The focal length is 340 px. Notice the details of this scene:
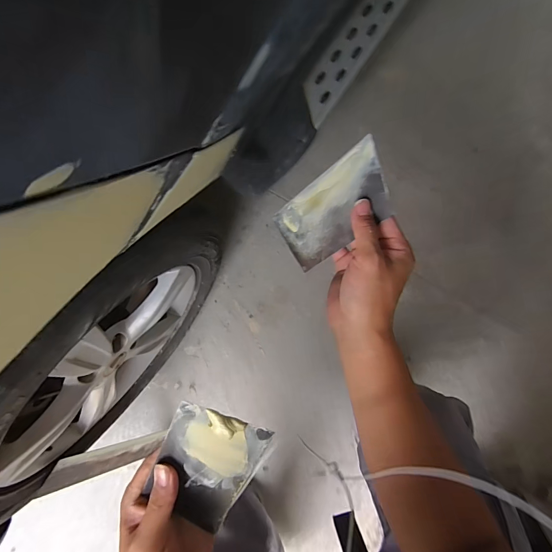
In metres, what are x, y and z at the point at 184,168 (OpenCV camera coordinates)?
(-0.081, -0.095, 0.300)

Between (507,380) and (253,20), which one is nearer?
(253,20)

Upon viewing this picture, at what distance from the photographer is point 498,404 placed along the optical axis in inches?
35.89

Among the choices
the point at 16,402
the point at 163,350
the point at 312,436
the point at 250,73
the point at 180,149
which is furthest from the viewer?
the point at 312,436

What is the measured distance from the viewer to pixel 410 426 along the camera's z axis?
316 mm

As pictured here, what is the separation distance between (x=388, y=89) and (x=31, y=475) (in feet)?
3.842

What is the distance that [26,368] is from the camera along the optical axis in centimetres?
35.3

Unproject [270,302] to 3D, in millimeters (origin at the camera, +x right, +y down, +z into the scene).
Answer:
(-17, 74, 955)

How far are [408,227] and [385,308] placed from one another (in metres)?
0.715

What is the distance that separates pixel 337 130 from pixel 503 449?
961mm

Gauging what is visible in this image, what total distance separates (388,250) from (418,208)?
2.211ft

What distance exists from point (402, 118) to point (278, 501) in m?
1.117

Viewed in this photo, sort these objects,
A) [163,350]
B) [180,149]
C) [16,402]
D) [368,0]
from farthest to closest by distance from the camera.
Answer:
[163,350] → [368,0] → [16,402] → [180,149]

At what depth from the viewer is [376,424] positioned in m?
0.323

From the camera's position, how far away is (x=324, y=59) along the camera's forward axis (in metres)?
0.648

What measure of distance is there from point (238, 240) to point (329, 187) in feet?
2.063

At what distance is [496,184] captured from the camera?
0.875 m

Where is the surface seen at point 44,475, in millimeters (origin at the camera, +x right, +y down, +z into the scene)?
(-428, 370, 631)

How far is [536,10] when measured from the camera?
101.2cm

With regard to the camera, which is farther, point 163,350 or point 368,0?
point 163,350

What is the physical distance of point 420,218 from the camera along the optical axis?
915 millimetres

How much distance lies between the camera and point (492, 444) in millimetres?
924

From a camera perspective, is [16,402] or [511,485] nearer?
[16,402]
